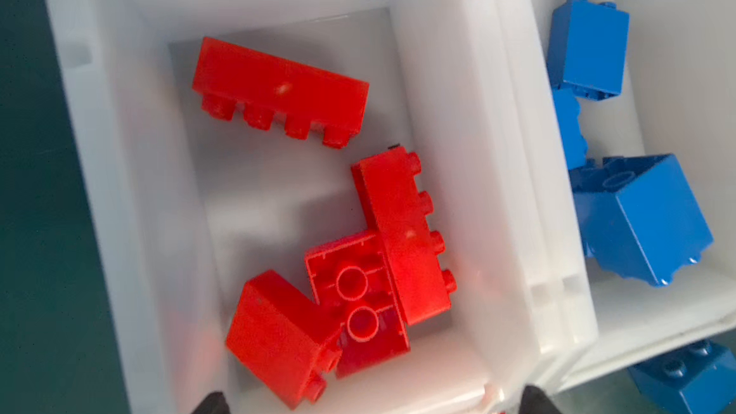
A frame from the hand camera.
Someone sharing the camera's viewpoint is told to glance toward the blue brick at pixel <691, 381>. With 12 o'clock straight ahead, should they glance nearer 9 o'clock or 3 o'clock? 3 o'clock
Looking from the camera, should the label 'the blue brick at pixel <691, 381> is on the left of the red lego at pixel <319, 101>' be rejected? yes
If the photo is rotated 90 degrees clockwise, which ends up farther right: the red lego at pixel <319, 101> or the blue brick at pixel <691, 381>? the red lego
